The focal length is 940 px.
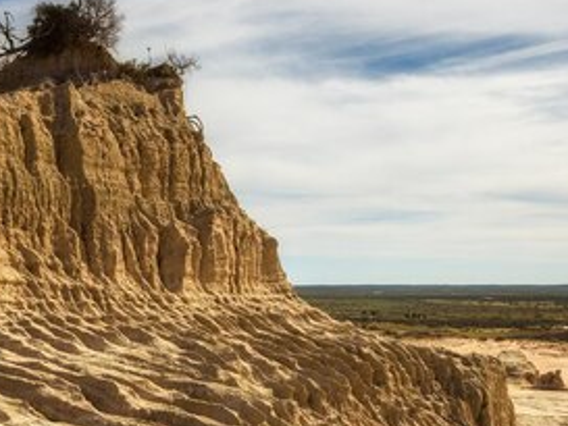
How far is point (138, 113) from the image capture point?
1820 centimetres

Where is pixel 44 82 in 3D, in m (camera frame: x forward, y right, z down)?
(18.08, -4.56, -2.48)

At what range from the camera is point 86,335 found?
1285cm

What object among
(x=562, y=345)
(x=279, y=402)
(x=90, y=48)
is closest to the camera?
(x=279, y=402)

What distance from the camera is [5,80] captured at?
1949cm

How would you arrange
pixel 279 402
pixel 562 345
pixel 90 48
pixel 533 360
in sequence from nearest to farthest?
pixel 279 402
pixel 90 48
pixel 533 360
pixel 562 345

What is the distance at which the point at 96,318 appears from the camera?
13.6 meters

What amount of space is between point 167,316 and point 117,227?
1.77 meters

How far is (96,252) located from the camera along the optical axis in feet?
48.5

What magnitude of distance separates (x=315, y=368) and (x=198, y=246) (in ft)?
10.1

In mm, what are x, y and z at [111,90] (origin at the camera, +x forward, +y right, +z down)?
(18569, -3374, -2379)

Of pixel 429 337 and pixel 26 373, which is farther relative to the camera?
pixel 429 337

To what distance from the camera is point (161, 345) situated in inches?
536

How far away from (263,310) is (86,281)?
4.51 m

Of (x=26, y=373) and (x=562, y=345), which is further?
(x=562, y=345)

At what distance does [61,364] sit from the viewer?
448 inches

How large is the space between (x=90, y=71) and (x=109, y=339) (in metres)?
8.09

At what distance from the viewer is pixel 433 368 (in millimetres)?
19331

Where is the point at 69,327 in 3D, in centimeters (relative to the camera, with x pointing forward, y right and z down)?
(1288, -296, 158)

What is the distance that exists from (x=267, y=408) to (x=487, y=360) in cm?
1058

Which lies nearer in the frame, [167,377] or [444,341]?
[167,377]

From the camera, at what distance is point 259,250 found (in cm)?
1961

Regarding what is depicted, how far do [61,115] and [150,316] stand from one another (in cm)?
383
